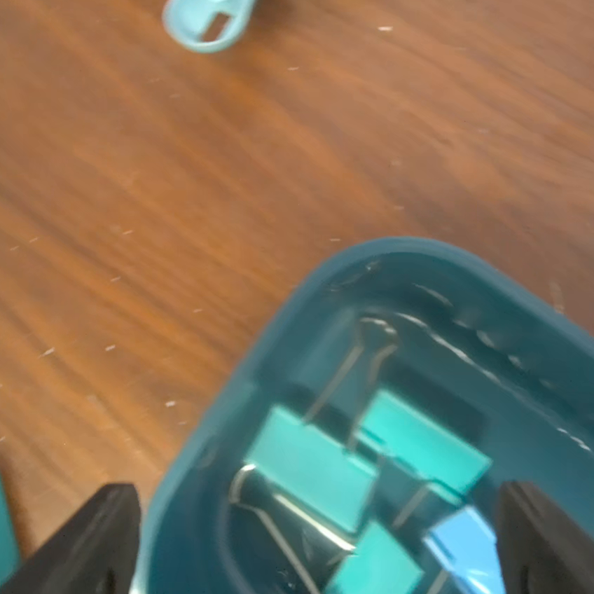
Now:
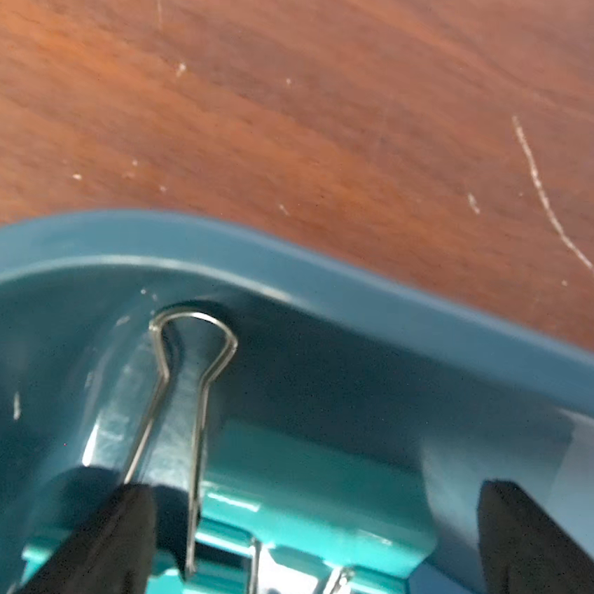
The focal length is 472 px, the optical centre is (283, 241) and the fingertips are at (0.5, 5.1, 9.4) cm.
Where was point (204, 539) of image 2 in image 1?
[360, 437]
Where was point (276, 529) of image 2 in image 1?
[397, 446]
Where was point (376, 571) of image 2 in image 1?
[446, 486]
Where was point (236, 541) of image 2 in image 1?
[376, 444]
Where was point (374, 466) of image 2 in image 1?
[453, 437]
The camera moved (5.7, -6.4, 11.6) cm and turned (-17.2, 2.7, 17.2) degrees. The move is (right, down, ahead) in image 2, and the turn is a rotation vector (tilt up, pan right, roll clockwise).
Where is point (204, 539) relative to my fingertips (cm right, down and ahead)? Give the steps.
Match in image 1: (360, 437)
Lens distortion: small
With the camera's turn undone = (360, 437) rotated by (17.2, -2.7, -17.2) degrees = (363, 261)
Parallax in y = 261 - 539 = -278 px
Pixels from centre = 261 - 241 = 20 px
Depth = (focal length · move down - pixels from centre · move ahead) / parallax = (472 · (-6.4) - 20 · 11.6) / (-278) = (-3020.8 - 232) / (-278) = -3252.8 / (-278) = 11.7 cm
Right of the camera ≈ -2.0 cm
Down from the camera ≈ 6.9 cm
Offset = (right, down, depth) - fingertips = (-2.0, 6.9, 11.7) - (0.5, 5.1, 9.4) = (-2.5, 1.8, 2.3) cm
Between the fingers? no
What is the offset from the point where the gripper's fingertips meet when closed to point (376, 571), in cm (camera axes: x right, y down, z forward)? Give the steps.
Match in image 1: (446, 486)
Lens distortion: small
With the camera's turn undone = (446, 486) rotated by (17.2, -2.7, -17.2) degrees = (448, 278)
Parallax in y = 278 - 571 = -293 px
Pixels from centre = 278 - 241 = 37 px
Depth = (focal length · move down - pixels from centre · move ahead) / parallax = (472 · (-6.4) - 37 · 11.6) / (-293) = (-3020.8 - 429.2) / (-293) = -3450 / (-293) = 11.8 cm
Right of the camera ≈ 2.3 cm
Down from the camera ≈ 7.7 cm
Offset = (right, down, depth) - fingertips = (2.3, 7.7, 11.8) - (0.5, 5.1, 9.4) = (1.8, 2.6, 2.4) cm
Between the fingers? no
